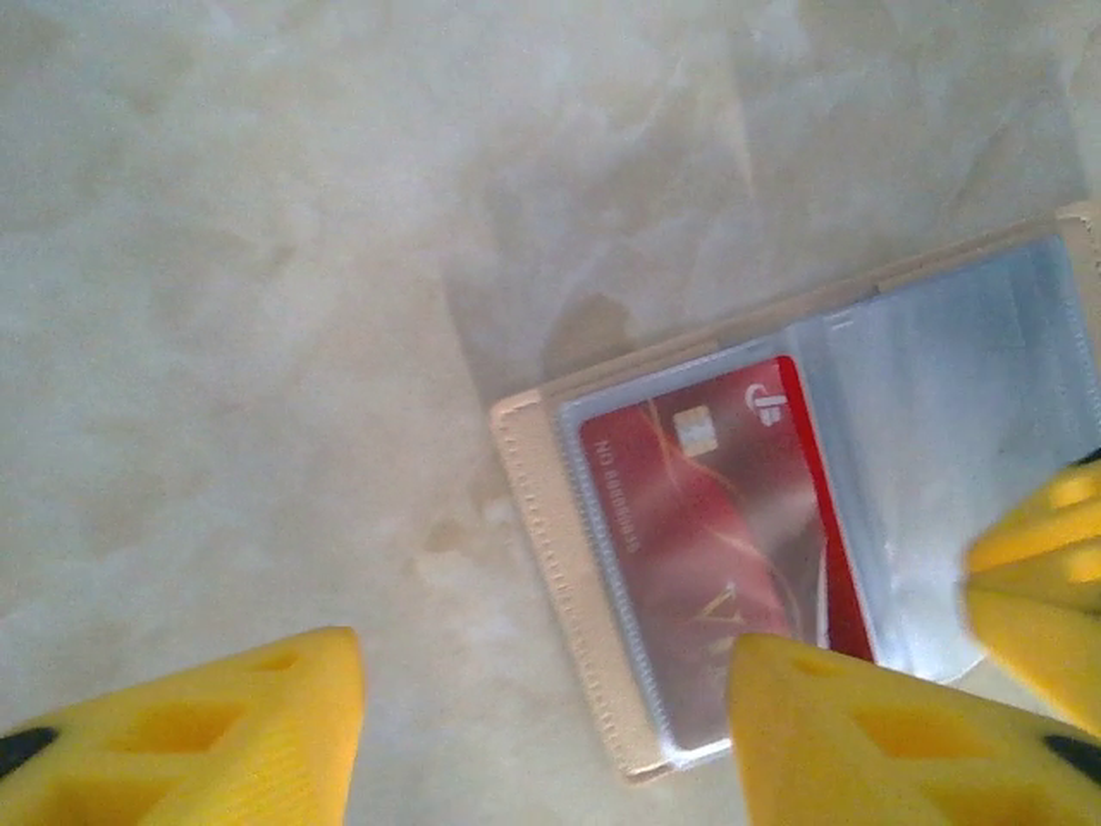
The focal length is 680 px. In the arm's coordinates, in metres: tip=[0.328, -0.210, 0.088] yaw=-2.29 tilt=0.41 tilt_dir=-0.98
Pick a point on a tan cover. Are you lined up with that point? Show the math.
Tan cover: at (525, 431)
Where the gripper would land: (511, 540)
Error right in the picture ≈ 0.003 m
Error up in the picture ≈ 0.027 m
Picture right, in the arm's axes = (cos(yaw), sin(yaw)) = (cos(-2.29), sin(-2.29)) = (-0.659, -0.752)
Picture up, in the arm's axes = (-sin(yaw), cos(yaw)) = (0.752, -0.659)
Move = error right × picture right + error up × picture up = 0.003 × (-0.659, -0.752) + 0.027 × (0.752, -0.659) = (0.018, -0.020) m
New position = tip + move = (0.328, -0.210) + (0.018, -0.020) = (0.346, -0.230) m
Distance to move = √(0.018² + (-0.020)²) = 0.027 m
Lined up (within 0.02 m)? 0.027 ≥ 0.02, so no
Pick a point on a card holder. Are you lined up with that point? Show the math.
Card holder: at (947, 369)
Where the gripper would land: (511, 540)
Error right in the picture ≈ 0.112 m
Error up in the picture ≈ 0.042 m
Picture right, in the arm's axes = (cos(yaw), sin(yaw)) = (cos(-2.29), sin(-2.29)) = (-0.659, -0.752)
Picture up, in the arm's axes = (-sin(yaw), cos(yaw)) = (0.752, -0.659)
Move = error right × picture right + error up × picture up = 0.112 × (-0.659, -0.752) + 0.042 × (0.752, -0.659) = (-0.042, -0.112) m
New position = tip + move = (0.328, -0.210) + (-0.042, -0.112) = (0.286, -0.322) m
Distance to move = √((-0.042)² + (-0.112)²) = 0.120 m
Lined up (within 0.02 m)? 0.120 ≥ 0.02, so no
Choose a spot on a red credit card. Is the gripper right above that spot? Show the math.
Red credit card: at (709, 477)
Where the gripper would land: (511, 540)
Error right in the picture ≈ 0.045 m
Error up in the picture ≈ 0.017 m
Picture right, in the arm's axes = (cos(yaw), sin(yaw)) = (cos(-2.29), sin(-2.29)) = (-0.659, -0.752)
Picture up, in the arm's axes = (-sin(yaw), cos(yaw)) = (0.752, -0.659)
Move = error right × picture right + error up × picture up = 0.045 × (-0.659, -0.752) + 0.017 × (0.752, -0.659) = (-0.017, -0.045) m
New position = tip + move = (0.328, -0.210) + (-0.017, -0.045) = (0.311, -0.255) m
Distance to move = √((-0.017)² + (-0.045)²) = 0.048 m
Lined up (within 0.02 m)? 0.048 ≥ 0.02, so no
